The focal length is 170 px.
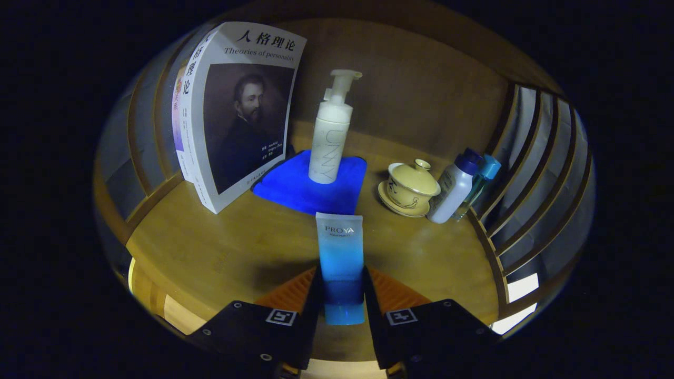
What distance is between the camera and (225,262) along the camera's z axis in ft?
0.41

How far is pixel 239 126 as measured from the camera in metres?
0.15

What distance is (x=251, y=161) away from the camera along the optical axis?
0.20 m

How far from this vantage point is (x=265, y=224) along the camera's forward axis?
0.18m

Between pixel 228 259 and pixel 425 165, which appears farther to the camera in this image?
pixel 425 165

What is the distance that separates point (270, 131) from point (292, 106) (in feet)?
0.31

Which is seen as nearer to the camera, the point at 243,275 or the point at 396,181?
the point at 243,275

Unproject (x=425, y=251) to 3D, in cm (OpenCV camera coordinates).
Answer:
(10.4, 7.8, 18.5)

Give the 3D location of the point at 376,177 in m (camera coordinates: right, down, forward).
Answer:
(0.062, -0.039, 0.299)

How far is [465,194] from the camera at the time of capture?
0.602 ft

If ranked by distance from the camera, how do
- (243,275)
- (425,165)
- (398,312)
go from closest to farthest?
(398,312)
(243,275)
(425,165)

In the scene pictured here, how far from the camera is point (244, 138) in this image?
16.7 centimetres

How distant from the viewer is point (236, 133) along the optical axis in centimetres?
15.1

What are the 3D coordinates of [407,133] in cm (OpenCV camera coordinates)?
(11.5, -12.5, 26.5)

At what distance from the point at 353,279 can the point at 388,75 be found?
311 millimetres

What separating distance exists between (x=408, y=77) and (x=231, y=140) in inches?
10.75

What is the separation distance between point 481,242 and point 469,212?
0.08 metres

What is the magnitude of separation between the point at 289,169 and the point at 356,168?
10.8cm

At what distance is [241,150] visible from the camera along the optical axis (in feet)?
0.57

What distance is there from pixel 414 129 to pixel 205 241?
1.153ft

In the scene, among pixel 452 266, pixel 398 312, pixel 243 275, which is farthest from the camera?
pixel 452 266

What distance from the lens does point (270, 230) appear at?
0.17 meters

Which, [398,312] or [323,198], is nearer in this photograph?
[398,312]
